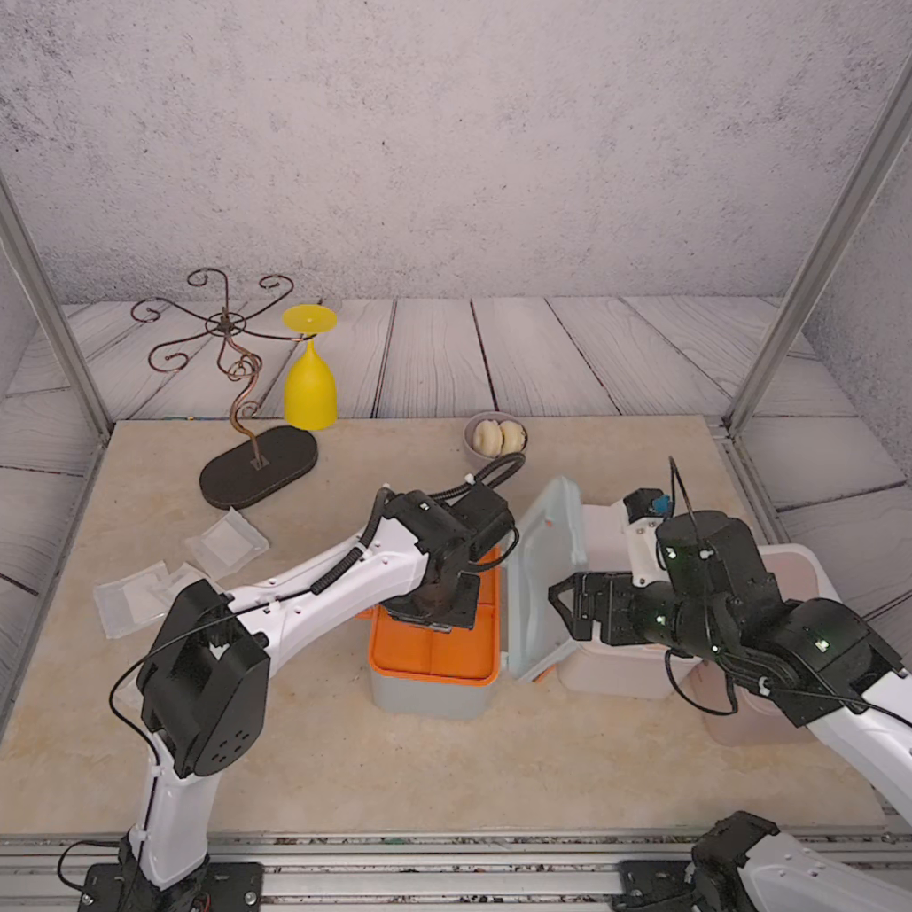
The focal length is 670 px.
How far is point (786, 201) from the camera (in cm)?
95.5
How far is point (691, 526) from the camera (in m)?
0.541
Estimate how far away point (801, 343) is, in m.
1.086
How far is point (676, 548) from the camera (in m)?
0.533
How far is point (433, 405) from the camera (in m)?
1.252
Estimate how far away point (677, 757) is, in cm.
85.0
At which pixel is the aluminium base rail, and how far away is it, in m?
(399, 892), 0.762 m
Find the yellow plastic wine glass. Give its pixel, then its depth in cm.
(310, 382), 96.5 cm
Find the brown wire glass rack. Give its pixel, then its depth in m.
(237, 470), 1.150 m
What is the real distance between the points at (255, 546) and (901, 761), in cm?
83.3
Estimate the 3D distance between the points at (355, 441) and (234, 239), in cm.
40.2
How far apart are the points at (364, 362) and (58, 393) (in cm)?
52.4
